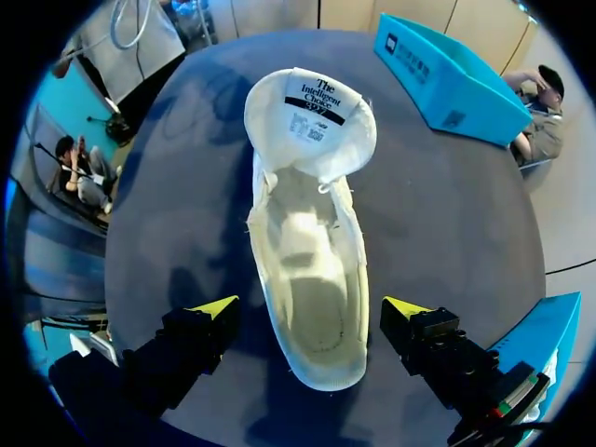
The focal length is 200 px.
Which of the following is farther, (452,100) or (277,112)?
(452,100)

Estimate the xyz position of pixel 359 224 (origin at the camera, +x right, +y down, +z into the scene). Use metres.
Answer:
(0.059, -0.005, 0.232)

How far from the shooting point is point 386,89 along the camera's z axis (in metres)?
0.31

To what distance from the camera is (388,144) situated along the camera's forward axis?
267mm

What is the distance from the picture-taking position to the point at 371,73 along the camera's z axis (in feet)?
1.08

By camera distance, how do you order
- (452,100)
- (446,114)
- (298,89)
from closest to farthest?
(298,89) < (452,100) < (446,114)

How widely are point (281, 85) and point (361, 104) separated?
40mm

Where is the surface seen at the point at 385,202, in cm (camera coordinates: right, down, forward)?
(9.6, -3.4, 24.0)

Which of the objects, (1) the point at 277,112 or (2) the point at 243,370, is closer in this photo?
(1) the point at 277,112

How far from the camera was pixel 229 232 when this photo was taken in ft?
0.75

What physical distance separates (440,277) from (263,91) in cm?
27.2

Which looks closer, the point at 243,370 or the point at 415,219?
the point at 243,370

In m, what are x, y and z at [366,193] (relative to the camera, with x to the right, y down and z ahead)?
(0.071, -0.046, 0.244)

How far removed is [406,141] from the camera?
0.888 ft

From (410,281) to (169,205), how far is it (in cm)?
35.0

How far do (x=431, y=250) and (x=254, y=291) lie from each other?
22.8 centimetres

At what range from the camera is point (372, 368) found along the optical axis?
184mm

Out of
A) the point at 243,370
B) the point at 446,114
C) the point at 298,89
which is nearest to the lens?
the point at 298,89

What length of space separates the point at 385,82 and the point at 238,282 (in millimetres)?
470

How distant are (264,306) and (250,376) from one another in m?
0.10

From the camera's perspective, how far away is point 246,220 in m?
0.23

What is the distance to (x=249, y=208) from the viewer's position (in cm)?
23.7

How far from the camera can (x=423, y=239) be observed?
227 mm
